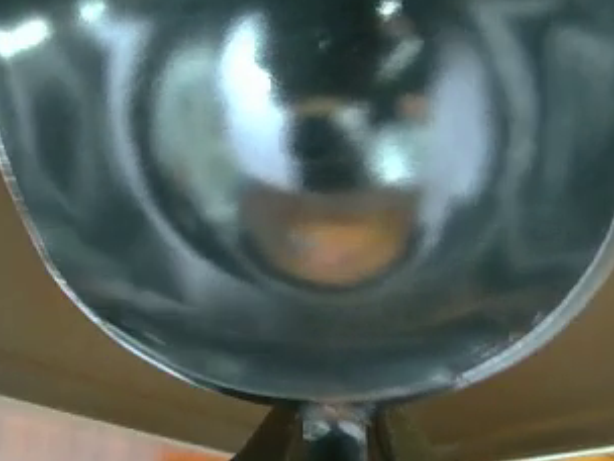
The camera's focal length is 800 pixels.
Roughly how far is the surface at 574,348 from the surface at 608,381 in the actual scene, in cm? 1.0 cm
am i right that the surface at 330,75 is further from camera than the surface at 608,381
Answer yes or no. no
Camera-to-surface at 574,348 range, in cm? 15.6 cm
